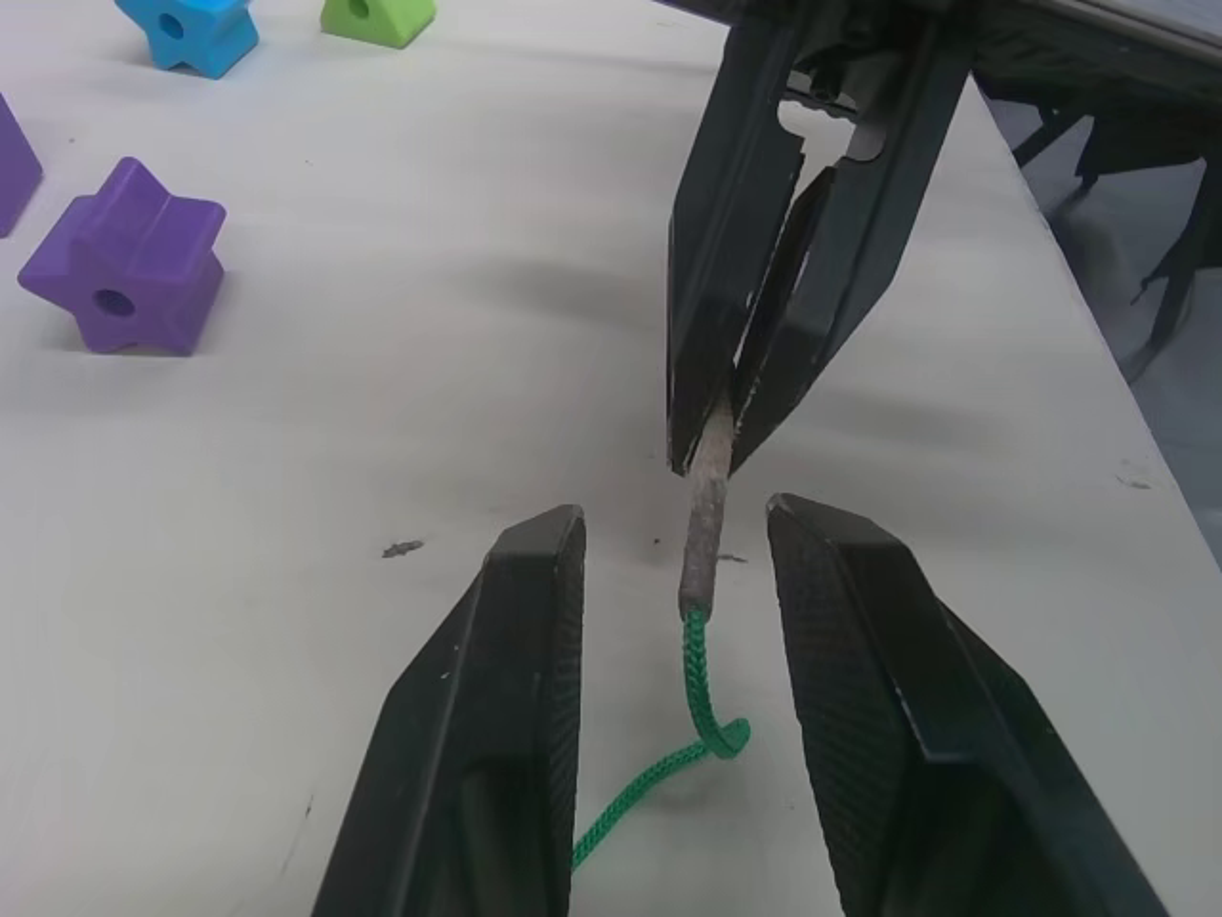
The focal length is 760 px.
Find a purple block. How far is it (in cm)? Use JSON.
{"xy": [126, 258], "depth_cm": 14.8}
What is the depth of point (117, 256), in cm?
14.6
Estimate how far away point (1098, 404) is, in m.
0.17
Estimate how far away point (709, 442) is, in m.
0.11
